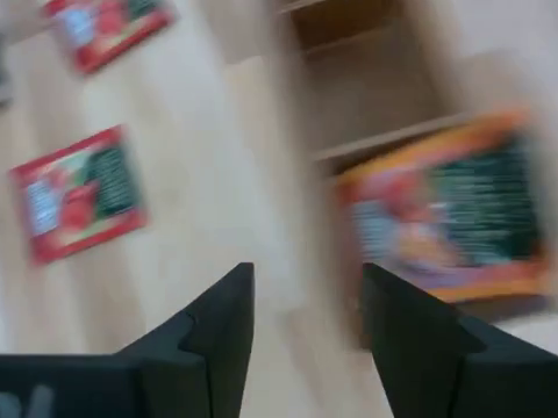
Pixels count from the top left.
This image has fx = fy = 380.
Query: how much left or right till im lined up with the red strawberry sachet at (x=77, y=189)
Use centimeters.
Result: Close to 12.9 centimeters left.
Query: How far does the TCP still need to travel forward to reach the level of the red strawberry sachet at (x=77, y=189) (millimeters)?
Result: Close to 122 millimeters.
